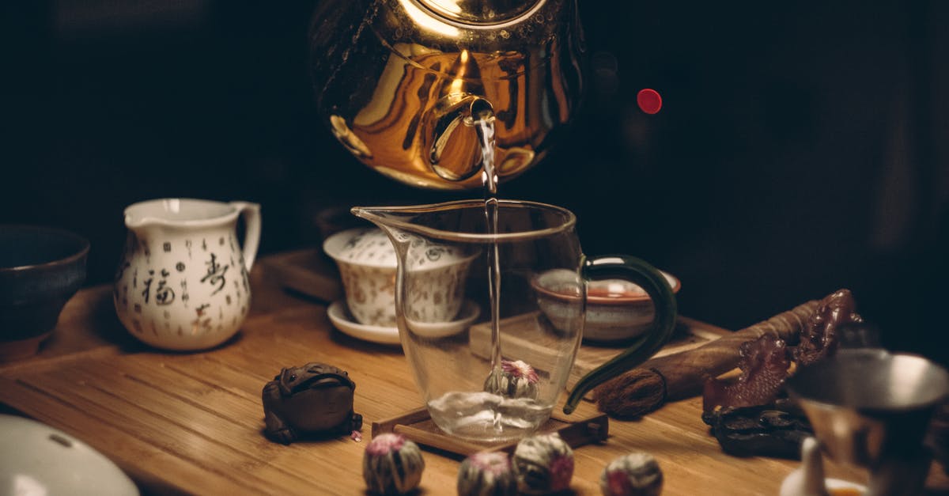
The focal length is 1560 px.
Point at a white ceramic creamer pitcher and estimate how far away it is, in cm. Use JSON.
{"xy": [186, 270], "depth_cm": 89.0}
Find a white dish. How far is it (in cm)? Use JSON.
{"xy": [391, 334], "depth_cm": 90.1}
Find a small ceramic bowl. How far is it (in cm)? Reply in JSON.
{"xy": [379, 277], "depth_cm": 90.7}
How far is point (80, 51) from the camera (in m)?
0.96
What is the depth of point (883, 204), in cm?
85.7
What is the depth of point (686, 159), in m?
0.93
